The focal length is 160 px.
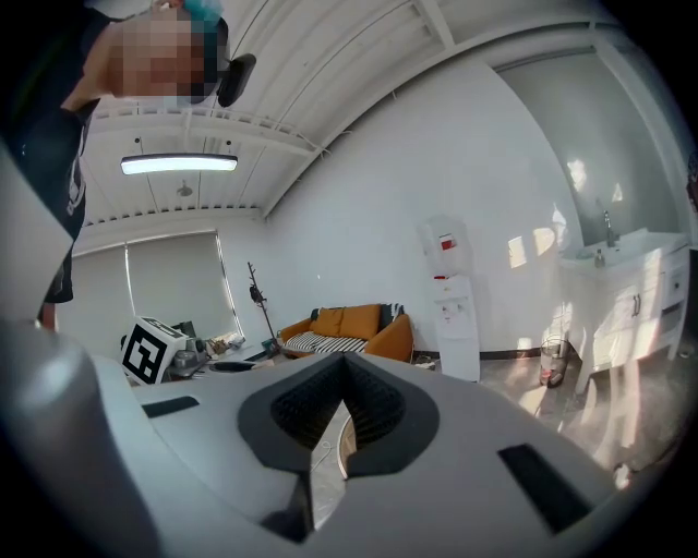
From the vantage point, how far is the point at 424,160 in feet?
3.96

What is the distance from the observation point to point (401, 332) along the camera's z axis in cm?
147.9

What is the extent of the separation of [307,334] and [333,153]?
252.1 centimetres

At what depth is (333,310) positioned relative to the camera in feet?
7.09

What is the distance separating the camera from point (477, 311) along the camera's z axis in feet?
3.82

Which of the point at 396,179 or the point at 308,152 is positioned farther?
the point at 308,152

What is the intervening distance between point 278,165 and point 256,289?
1.99 metres

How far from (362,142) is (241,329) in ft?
11.15

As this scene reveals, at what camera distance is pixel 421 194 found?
1307mm

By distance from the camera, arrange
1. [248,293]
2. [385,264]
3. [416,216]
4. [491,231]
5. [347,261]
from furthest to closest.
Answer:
[248,293]
[347,261]
[385,264]
[416,216]
[491,231]

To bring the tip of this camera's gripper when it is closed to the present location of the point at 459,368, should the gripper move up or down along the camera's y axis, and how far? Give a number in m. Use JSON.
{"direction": "down", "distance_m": 0.692}

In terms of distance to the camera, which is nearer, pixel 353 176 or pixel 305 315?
pixel 353 176

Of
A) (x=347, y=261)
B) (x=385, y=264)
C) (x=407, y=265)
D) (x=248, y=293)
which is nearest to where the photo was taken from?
(x=407, y=265)

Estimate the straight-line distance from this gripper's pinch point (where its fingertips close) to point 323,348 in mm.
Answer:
1786

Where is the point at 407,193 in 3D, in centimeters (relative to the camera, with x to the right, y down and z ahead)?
(55.9, -74.4, 138.8)

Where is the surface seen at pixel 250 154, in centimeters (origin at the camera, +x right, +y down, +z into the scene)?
(-123.3, -152.6, 164.9)

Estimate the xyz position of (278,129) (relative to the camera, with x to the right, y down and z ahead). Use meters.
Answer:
(-0.776, -1.645, 1.433)

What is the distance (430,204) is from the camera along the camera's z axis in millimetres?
1277

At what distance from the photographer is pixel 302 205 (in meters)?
2.41

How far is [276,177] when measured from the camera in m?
2.31

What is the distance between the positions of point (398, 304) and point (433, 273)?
1.976 feet

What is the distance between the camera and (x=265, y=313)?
101.31 inches

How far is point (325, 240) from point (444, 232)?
1534 mm

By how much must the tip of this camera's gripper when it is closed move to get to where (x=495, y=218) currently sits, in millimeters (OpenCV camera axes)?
(1127, -469, 850)

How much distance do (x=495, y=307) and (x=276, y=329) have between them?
131.05 inches

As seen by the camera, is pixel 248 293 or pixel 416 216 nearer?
pixel 416 216

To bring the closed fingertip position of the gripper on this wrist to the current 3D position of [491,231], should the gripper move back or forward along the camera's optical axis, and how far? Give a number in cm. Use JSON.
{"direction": "forward", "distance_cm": 89.4}
